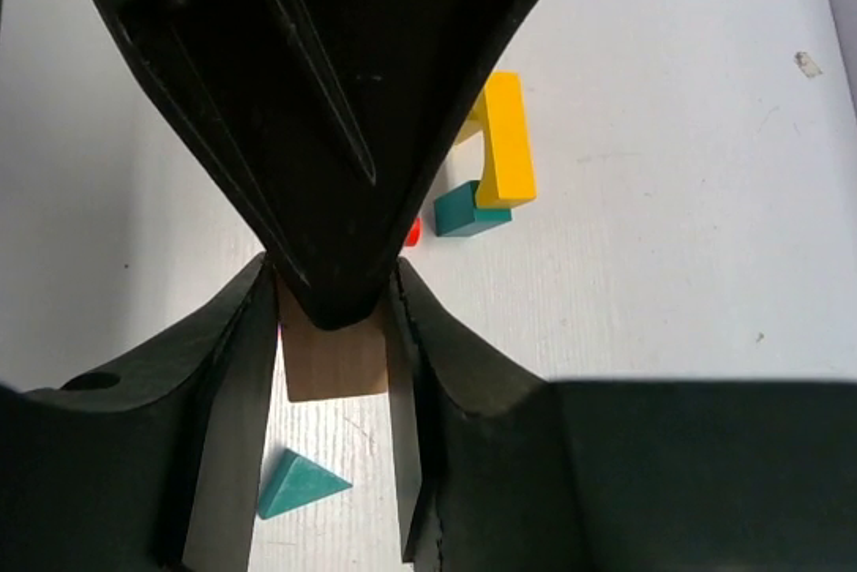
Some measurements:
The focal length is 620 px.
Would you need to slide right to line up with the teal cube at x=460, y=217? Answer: Yep.
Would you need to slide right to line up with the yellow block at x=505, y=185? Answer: Yep.
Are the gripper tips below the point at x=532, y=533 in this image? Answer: Nope.
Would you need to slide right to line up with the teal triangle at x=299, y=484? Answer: Nope.
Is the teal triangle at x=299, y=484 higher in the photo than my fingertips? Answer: Nope.
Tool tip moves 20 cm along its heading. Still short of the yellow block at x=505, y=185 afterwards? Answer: Nope.
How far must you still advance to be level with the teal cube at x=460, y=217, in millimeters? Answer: 147
